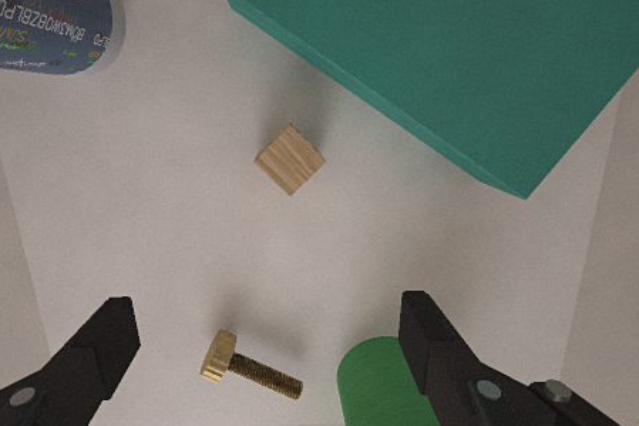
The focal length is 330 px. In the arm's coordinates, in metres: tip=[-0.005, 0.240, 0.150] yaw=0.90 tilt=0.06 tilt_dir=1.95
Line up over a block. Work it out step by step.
Block: at (289, 160)
Going straight down, the gripper lands at: (273, 222)
Offset right in the picture ≈ 0.011 m
Offset up in the picture ≈ 0.044 m
Picture right, in the arm's axes = (cos(yaw), sin(yaw)) = (cos(0.90), sin(0.90)) = (0.622, 0.783)
Picture up, in the arm's axes = (-sin(yaw), cos(yaw)) = (-0.783, 0.622)
Move = offset right × picture right + offset up × picture up = 0.011 × (0.622, 0.783) + 0.044 × (-0.783, 0.622) = (-0.028, 0.036) m
Goal = tip + move = (-0.005, 0.240) + (-0.028, 0.036) = (-0.033, 0.276) m
Length of the move = √((-0.028)² + 0.036²) = 0.046 m
Already lined up (within 0.02 m)? 0.046 ≥ 0.02, so no
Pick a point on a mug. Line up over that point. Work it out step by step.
Mug: at (387, 406)
Going straight down, the gripper lands at: (273, 222)
Offset right in the picture ≈ 0.060 m
Offset up in the picture ≈ -0.089 m
Picture right, in the arm's axes = (cos(yaw), sin(yaw)) = (cos(0.90), sin(0.90)) = (0.622, 0.783)
Picture up, in the arm's axes = (-sin(yaw), cos(yaw)) = (-0.783, 0.622)
Move = offset right × picture right + offset up × picture up = 0.060 × (0.622, 0.783) + (-0.089) × (-0.783, 0.622) = (0.107, -0.008) m
Goal = tip + move = (-0.005, 0.240) + (0.107, -0.008) = (0.102, 0.232) m
Length of the move = √(0.107² + (-0.008)²) = 0.107 m
Already lined up (within 0.02 m)? 0.107 ≥ 0.02, so no
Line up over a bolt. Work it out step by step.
Bolt: at (245, 368)
Going straight down, the gripper lands at: (273, 222)
Offset right in the picture ≈ -0.021 m
Offset up in the picture ≈ -0.091 m
Picture right, in the arm's axes = (cos(yaw), sin(yaw)) = (cos(0.90), sin(0.90)) = (0.622, 0.783)
Picture up, in the arm's axes = (-sin(yaw), cos(yaw)) = (-0.783, 0.622)
Move = offset right × picture right + offset up × picture up = -0.021 × (0.622, 0.783) + (-0.091) × (-0.783, 0.622) = (0.058, -0.073) m
Goal = tip + move = (-0.005, 0.240) + (0.058, -0.073) = (0.053, 0.167) m
Length of the move = √(0.058² + (-0.073)²) = 0.093 m
Already lined up (within 0.02 m)? 0.093 ≥ 0.02, so no
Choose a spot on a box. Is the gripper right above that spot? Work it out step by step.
Box: at (460, 22)
Going straight down, the gripper lands at: (273, 222)
Offset right in the picture ≈ 0.085 m
Offset up in the picture ≈ 0.103 m
Picture right, in the arm's axes = (cos(yaw), sin(yaw)) = (cos(0.90), sin(0.90)) = (0.622, 0.783)
Picture up, in the arm's axes = (-sin(yaw), cos(yaw)) = (-0.783, 0.622)
Move = offset right × picture right + offset up × picture up = 0.085 × (0.622, 0.783) + 0.103 × (-0.783, 0.622) = (-0.028, 0.131) m
Goal = tip + move = (-0.005, 0.240) + (-0.028, 0.131) = (-0.033, 0.371) m
Length of the move = √((-0.028)² + 0.131²) = 0.134 m
Lined up (within 0.02 m)? 0.134 ≥ 0.02, so no
